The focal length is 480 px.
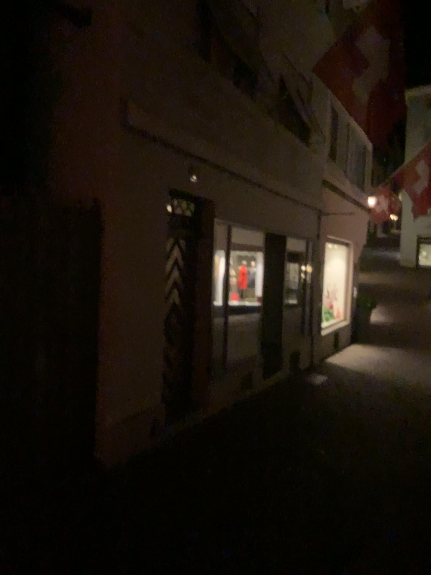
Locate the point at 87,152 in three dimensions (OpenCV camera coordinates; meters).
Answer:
(-1.05, -1.06, 4.00)

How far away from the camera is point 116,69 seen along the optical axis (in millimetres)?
3869

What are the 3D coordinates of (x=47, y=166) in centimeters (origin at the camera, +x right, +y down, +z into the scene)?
(-144, -99, 416)

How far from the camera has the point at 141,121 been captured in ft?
13.5

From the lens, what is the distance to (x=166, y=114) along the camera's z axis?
445 centimetres

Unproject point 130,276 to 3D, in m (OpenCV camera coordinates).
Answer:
(-0.72, -0.04, 4.13)

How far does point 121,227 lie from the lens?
13.0 feet

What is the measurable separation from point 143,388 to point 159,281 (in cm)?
101

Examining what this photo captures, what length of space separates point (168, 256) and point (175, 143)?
1.07m

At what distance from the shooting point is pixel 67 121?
4074 mm

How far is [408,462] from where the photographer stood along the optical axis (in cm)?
455

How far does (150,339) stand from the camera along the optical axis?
14.8 ft

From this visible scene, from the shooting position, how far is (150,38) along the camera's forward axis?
4.27 metres

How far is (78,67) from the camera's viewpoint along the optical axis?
4020mm
